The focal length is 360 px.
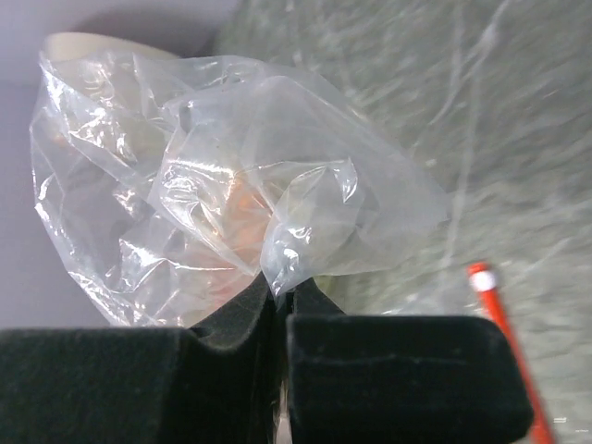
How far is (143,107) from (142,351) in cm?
15.5

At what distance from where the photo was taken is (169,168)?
150mm

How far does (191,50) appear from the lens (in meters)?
0.711

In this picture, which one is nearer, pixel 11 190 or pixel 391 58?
pixel 391 58

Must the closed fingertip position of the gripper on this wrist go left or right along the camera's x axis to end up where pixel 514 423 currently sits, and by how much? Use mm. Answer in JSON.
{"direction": "right", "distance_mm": 20}

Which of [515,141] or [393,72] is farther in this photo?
[393,72]

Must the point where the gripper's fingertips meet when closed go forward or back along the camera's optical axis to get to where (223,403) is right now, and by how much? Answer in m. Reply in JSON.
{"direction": "back", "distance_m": 0.098}

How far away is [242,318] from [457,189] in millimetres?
275

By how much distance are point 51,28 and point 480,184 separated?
700 mm

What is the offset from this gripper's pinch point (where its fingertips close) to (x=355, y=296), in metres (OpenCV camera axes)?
(0.063, 0.070, 0.262)

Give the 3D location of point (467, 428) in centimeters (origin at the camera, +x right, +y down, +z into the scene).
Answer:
(1.3, 1.7, 2.9)

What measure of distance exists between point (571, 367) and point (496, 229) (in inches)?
4.24

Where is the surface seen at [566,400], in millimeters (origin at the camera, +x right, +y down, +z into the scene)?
(187, 128, 255)

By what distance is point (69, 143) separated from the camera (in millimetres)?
171

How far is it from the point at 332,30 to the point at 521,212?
29.4 centimetres

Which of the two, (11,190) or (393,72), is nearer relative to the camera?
(393,72)

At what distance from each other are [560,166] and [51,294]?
83.8 cm

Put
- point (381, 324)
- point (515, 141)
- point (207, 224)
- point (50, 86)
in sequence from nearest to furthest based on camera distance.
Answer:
point (381, 324)
point (207, 224)
point (50, 86)
point (515, 141)

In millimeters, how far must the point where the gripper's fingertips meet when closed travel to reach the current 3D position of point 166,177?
64

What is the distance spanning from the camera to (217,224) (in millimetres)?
138

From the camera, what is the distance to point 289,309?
0.095 m

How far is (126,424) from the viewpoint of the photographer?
0.029 metres

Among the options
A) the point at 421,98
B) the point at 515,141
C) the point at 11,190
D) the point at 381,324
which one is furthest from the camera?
the point at 11,190

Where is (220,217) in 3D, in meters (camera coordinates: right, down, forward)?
(-0.031, -0.001, 0.137)

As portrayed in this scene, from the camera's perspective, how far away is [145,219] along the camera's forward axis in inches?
6.34

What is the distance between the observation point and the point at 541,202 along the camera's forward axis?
0.861ft

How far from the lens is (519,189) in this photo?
27.4 centimetres
